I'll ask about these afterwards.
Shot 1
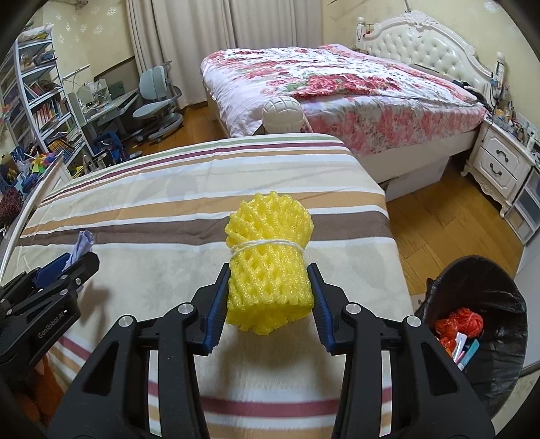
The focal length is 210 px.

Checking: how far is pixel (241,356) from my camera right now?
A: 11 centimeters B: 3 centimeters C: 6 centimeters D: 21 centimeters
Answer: A
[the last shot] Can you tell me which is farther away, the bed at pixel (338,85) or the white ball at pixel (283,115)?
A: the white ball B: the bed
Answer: B
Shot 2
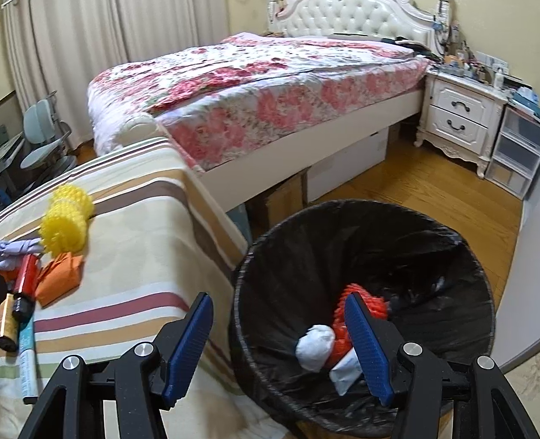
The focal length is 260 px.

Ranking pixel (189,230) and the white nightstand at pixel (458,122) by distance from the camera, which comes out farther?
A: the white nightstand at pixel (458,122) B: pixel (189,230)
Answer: A
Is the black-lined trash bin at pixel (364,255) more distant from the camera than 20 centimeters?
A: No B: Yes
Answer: B
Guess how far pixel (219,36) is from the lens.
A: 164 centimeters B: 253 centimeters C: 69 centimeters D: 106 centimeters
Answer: B
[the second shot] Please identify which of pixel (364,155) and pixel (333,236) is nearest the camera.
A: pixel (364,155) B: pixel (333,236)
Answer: B
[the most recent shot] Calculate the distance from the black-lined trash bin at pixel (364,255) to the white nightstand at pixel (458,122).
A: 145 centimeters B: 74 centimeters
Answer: A
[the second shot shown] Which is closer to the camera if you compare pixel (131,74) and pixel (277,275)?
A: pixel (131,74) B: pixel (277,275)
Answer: B
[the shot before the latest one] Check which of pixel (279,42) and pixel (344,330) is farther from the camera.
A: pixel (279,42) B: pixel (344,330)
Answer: A
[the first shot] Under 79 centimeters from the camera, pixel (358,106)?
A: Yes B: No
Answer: A
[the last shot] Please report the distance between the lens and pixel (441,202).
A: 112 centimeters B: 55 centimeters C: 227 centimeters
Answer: A
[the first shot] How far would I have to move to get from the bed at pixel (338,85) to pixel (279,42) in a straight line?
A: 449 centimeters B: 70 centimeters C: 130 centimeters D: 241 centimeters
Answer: D
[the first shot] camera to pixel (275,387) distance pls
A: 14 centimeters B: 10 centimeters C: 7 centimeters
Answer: B
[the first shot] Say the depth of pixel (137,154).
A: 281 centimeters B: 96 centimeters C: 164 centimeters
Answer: C
